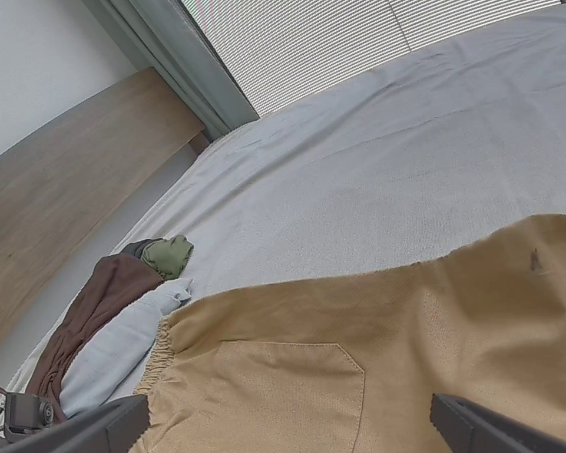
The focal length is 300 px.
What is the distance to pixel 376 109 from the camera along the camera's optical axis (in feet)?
1.976

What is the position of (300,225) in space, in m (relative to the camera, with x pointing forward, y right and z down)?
(0.416, 0.023, -0.001)

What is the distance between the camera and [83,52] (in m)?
1.083

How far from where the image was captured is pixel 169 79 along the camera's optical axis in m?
1.273

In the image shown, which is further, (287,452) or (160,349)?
(160,349)

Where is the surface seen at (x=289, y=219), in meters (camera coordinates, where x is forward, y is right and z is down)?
(0.446, 0.009, -0.010)

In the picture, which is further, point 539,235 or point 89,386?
point 89,386

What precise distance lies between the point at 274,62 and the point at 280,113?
0.898 ft

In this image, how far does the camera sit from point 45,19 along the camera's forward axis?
36.98 inches

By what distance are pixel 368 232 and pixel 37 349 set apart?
845 mm

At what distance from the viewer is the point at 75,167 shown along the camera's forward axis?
3.032 feet

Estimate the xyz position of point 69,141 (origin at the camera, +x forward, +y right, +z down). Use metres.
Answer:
(0.922, -0.741, -0.304)

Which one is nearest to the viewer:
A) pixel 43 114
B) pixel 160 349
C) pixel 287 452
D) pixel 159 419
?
pixel 287 452

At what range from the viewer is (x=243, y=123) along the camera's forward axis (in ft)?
4.420

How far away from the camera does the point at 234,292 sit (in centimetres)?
25.5

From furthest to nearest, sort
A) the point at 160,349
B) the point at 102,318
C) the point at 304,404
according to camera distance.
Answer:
the point at 102,318, the point at 160,349, the point at 304,404

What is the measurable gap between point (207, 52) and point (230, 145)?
0.442 m

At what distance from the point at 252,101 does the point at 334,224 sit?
1.159m

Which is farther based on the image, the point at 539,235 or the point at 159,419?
the point at 159,419

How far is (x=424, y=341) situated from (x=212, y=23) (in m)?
1.452

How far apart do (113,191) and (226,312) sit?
0.962 metres

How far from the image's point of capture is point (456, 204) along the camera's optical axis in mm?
277

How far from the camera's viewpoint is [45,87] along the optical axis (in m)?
0.929
